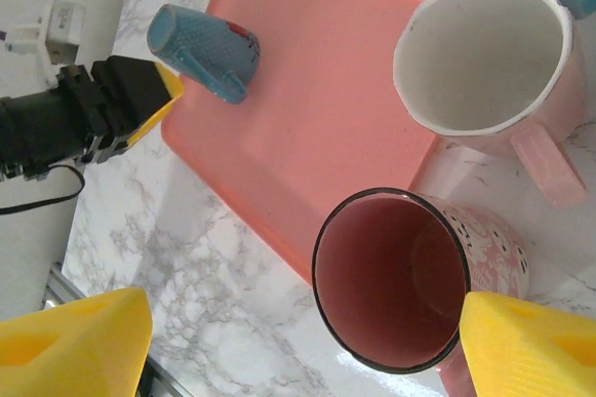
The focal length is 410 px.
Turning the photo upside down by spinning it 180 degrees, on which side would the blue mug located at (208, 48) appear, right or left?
right

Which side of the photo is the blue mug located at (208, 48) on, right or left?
left

